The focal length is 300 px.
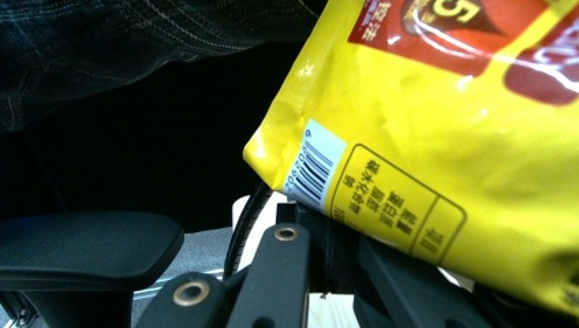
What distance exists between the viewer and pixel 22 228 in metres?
0.293

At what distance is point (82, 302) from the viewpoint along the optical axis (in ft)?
0.951

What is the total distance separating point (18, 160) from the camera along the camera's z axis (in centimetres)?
71.5

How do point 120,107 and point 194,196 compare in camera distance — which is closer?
point 120,107

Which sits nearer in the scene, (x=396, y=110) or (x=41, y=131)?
(x=396, y=110)

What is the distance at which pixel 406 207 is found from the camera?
0.061 metres

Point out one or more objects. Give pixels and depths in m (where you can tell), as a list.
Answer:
- bag [443,137]: 0.055 m
- plaid sleeve [138,33]
- black chair armrest [83,246]: 0.267 m

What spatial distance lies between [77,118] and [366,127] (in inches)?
35.20

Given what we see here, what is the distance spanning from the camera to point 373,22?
0.217 ft

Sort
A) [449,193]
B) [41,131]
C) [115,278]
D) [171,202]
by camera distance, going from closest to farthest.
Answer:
[449,193]
[115,278]
[41,131]
[171,202]

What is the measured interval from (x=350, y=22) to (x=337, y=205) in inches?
1.72

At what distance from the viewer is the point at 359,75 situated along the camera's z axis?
66 millimetres

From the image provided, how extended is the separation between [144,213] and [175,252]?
0.055 m

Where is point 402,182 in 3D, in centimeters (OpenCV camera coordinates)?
(2.3, 0.4, 6.0)

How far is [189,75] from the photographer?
0.777 meters

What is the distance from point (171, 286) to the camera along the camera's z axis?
61 mm

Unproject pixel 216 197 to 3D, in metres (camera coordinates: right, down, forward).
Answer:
(-0.244, 0.113, 0.996)
